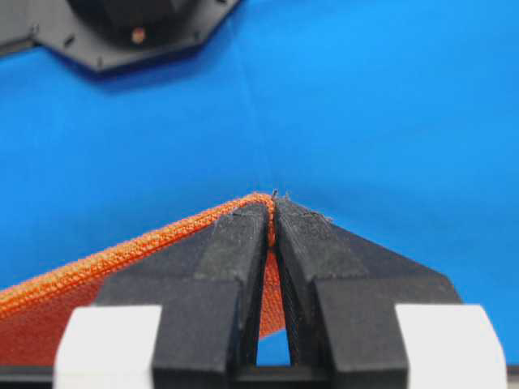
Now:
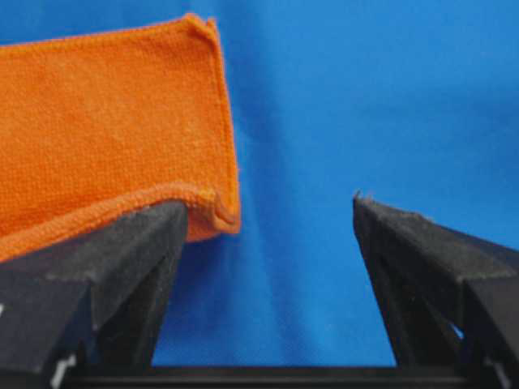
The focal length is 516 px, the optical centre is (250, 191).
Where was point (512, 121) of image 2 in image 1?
out of view
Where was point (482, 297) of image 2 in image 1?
on the gripper
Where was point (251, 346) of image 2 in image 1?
out of view
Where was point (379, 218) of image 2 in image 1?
on the gripper
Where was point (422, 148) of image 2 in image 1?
out of view
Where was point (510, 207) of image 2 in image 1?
out of view
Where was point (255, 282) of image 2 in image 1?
out of view
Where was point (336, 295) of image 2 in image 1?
out of view
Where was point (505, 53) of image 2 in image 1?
out of view
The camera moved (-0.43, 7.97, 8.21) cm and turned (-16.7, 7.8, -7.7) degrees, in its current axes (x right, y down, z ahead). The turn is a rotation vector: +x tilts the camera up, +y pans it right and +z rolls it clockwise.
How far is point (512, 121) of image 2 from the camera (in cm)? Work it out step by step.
Same point in image 1: out of view, so can't triangulate
Depth by eye ~ 23.1 cm
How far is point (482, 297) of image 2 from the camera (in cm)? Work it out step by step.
Same point in image 1: it moves with the camera, so can't triangulate
Depth by eye ~ 8.1 cm
